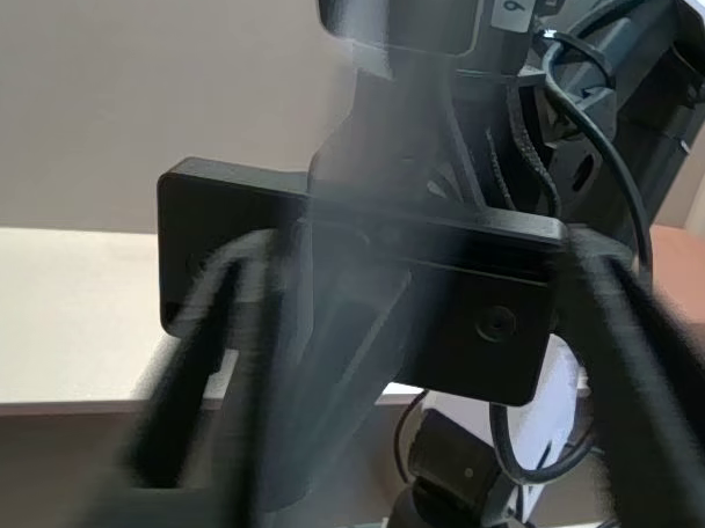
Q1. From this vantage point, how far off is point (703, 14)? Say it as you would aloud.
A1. thirty-five centimetres

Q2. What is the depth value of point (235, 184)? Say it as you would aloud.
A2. nineteen centimetres

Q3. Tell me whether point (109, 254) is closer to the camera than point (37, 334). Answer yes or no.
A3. no

